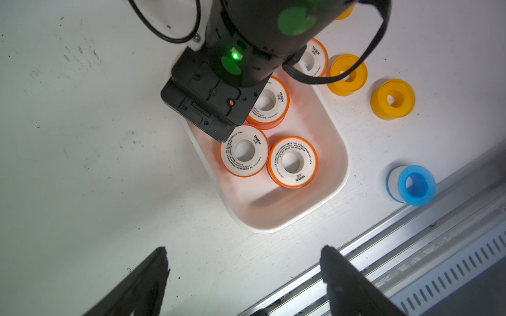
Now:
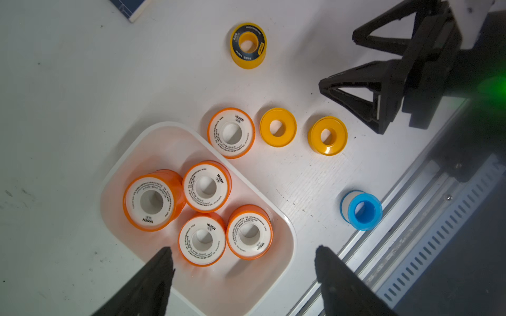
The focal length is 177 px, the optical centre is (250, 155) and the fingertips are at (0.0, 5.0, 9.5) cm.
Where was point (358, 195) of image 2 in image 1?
[412, 166]
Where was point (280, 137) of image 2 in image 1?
[348, 83]
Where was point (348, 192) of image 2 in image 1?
[399, 166]
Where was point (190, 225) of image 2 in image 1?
[238, 130]
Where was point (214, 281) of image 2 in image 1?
[239, 203]
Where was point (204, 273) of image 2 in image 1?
[234, 187]
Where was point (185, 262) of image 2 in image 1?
[220, 166]
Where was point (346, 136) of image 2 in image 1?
[413, 103]
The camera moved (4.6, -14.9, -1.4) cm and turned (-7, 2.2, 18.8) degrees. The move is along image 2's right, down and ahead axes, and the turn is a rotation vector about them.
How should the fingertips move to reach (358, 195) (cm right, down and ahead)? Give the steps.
Same point in image 1: (412, 166)
Lens distortion: small
With the camera's turn undone = (412, 166) rotated by (7, -2.2, -18.8) degrees = (394, 94)
Disparity in y = 94 − 195 = -101 px
Pixels from centre = 94 − 155 = -61 px
Depth = (focal length × move down − pixels from centre × move ahead) / disparity = (177 × (-14.9) − (-61) × (-1.4)) / (-101) = (-2637.3 − 85.4) / (-101) = -2722.7 / (-101) = 27.0 cm
Right of the camera ≈ 16.4 cm
Down from the camera ≈ 5.6 cm
Offset = (right, down, depth) − fingertips = (16.4, 5.6, 27.0) − (0.0, 5.0, 9.5) = (16.4, 0.6, 17.5) cm
Between the fingers? no
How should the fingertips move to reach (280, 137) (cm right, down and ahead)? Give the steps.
Same point in image 1: (348, 83)
Lens distortion: small
With the camera's turn undone = (348, 83) rotated by (7, -2.2, -18.8) degrees = (313, 29)
Disparity in y = 29 − 137 = -108 px
Pixels from centre = 29 − 155 = -126 px
Depth = (focal length × move down − pixels from centre × move ahead) / disparity = (177 × (-14.9) − (-126) × (-1.4)) / (-108) = (-2637.3 − 176.4) / (-108) = -2813.7 / (-108) = 26.1 cm
Right of the camera ≈ 4.4 cm
Down from the camera ≈ -2.5 cm
Offset = (right, down, depth) − fingertips = (4.4, -2.5, 26.1) − (0.0, 5.0, 9.5) = (4.4, -7.5, 16.6) cm
Between the fingers? no
